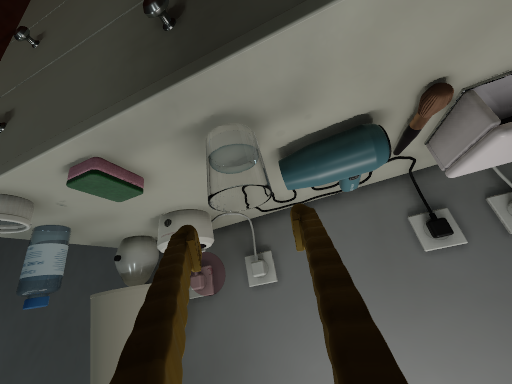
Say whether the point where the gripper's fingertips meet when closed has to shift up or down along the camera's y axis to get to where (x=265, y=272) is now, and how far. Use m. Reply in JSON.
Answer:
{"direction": "down", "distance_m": 0.175}

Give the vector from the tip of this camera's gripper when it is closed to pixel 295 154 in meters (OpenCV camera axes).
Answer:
(0.072, -0.102, 0.086)

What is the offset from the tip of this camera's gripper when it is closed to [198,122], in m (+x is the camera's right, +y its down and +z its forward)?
(-0.059, -0.129, 0.020)

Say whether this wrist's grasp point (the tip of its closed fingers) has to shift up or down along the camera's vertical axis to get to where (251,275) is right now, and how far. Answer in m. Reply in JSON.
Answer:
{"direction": "down", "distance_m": 0.193}

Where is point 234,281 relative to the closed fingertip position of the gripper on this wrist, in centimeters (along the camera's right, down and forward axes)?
(-5.2, 21.9, 37.6)

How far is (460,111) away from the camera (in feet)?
0.96

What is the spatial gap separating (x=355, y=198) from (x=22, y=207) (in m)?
0.68

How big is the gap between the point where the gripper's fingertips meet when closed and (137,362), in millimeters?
159

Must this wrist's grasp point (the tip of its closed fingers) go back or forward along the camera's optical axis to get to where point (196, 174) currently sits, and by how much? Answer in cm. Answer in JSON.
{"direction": "forward", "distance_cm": 12.5}

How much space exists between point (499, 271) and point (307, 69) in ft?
1.88

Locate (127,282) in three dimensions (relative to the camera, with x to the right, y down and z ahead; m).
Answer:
(-0.347, 0.244, 0.555)

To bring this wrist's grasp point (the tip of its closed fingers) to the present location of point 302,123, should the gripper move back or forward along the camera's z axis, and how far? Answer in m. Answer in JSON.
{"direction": "forward", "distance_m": 0.056}

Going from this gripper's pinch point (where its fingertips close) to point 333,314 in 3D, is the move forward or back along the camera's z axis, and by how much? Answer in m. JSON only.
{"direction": "back", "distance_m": 0.149}

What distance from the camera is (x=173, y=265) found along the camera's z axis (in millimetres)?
147

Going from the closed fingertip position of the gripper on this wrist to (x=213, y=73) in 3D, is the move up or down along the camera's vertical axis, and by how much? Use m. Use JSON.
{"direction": "up", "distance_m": 0.158}

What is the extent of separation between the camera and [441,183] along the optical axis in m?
0.51

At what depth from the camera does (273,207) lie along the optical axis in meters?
0.59

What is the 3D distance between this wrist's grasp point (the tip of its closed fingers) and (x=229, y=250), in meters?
0.44

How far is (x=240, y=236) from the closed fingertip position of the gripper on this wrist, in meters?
0.43

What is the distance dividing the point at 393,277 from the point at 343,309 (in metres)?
0.51
